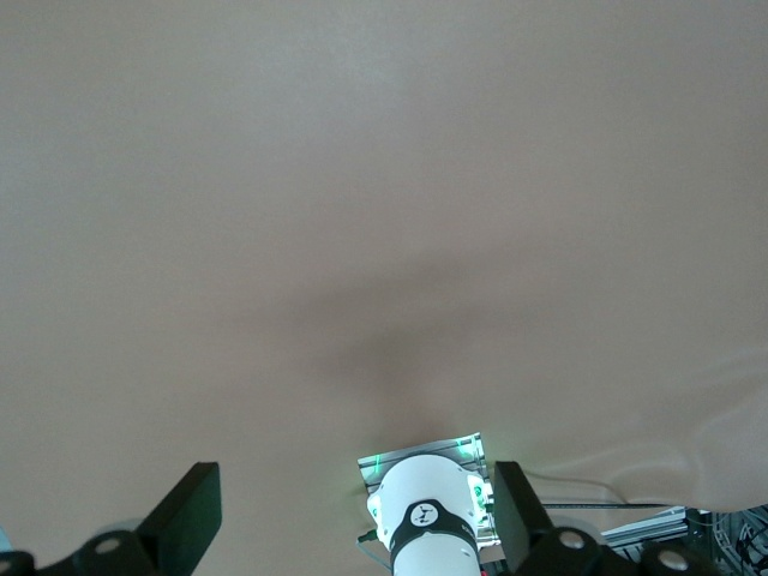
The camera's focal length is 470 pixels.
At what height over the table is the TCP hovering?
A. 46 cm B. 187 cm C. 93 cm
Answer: A
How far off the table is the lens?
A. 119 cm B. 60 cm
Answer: B
